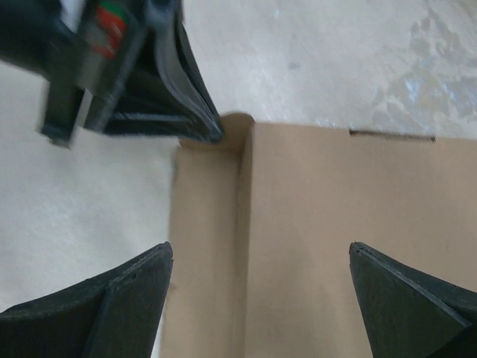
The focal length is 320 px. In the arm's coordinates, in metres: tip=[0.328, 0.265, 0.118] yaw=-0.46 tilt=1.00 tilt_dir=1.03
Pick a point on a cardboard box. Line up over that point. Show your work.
Cardboard box: at (297, 190)
Going straight down, the gripper lands at: (253, 241)
Error right in the image ≈ 0.026 m
Error up in the image ≈ 0.030 m
Image right, in the arm's axes = (cos(yaw), sin(yaw)) = (cos(-0.46), sin(-0.46)) = (0.896, -0.444)
Image up, in the arm's axes = (-sin(yaw), cos(yaw)) = (0.444, 0.896)
Move = error right × image right + error up × image up = 0.026 × (0.896, -0.444) + 0.030 × (0.444, 0.896) = (0.037, 0.015) m
Target = tip + move = (0.328, 0.265) + (0.037, 0.015) = (0.365, 0.280) m
Length of the move = √(0.037² + 0.015²) = 0.040 m
Already lined up (within 0.02 m)? 0.040 ≥ 0.02, so no
